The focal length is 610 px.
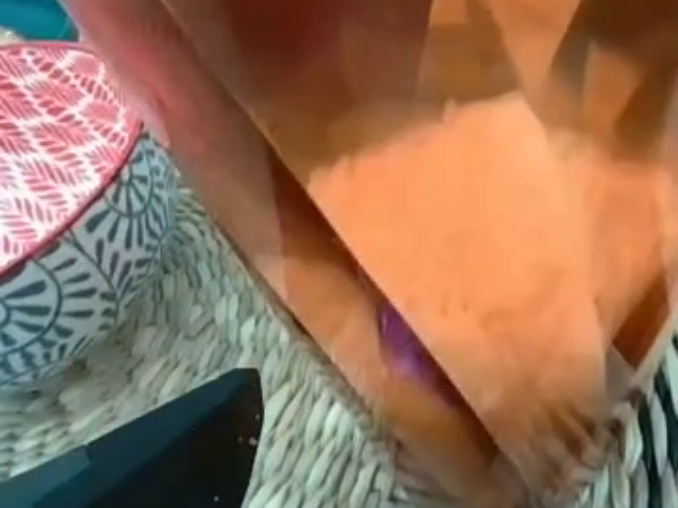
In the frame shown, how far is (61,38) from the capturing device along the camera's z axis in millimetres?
314

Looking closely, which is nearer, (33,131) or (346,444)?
(346,444)

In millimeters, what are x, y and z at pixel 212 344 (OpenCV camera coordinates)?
(-37, 27, 189)

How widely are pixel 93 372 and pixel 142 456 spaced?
0.127m

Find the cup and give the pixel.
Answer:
(469, 189)

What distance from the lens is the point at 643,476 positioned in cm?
13.1

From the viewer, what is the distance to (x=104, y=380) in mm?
187

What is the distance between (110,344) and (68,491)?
13.8 cm

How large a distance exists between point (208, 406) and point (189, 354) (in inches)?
4.03

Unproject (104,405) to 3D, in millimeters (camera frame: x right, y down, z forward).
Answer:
(-65, 43, 181)

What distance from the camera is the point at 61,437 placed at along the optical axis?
0.177 m

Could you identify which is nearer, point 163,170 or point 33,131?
point 163,170

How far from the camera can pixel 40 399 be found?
0.615 feet

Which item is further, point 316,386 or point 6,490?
point 316,386

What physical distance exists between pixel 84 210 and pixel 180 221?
0.287ft

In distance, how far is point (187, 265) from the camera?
21.5 cm

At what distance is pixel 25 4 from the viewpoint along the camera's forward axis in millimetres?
333

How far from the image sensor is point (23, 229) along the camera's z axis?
0.745ft
